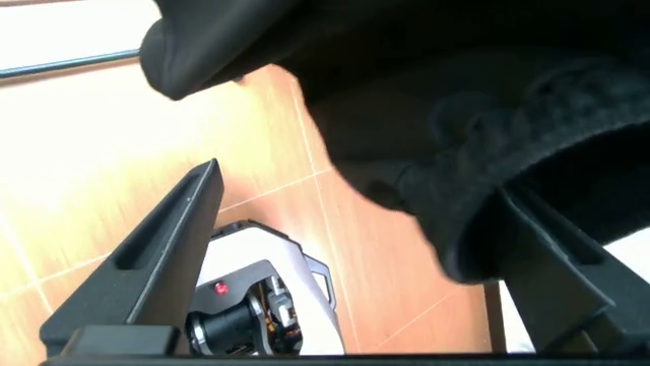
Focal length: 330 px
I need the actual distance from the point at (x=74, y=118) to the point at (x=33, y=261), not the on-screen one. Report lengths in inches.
13.9 inches.
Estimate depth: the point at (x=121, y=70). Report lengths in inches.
32.6 inches.
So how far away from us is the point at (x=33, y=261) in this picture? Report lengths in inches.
31.0 inches.
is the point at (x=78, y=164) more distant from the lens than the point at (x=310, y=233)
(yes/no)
No.
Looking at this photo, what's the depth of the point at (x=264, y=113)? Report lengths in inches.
40.6 inches.
